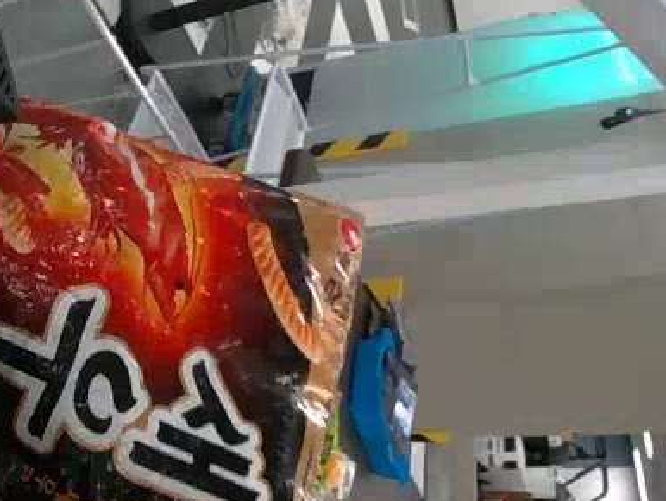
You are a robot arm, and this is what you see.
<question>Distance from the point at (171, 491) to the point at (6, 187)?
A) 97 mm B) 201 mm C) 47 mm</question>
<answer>A</answer>
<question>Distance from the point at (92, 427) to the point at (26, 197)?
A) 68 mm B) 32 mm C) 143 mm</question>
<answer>A</answer>
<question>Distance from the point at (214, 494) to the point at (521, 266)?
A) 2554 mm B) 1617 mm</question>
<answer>B</answer>
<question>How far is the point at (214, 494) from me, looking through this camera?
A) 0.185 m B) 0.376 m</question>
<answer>A</answer>
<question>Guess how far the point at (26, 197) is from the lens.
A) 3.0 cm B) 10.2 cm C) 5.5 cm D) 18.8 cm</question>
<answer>D</answer>
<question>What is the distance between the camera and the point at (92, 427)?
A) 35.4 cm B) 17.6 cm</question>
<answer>B</answer>
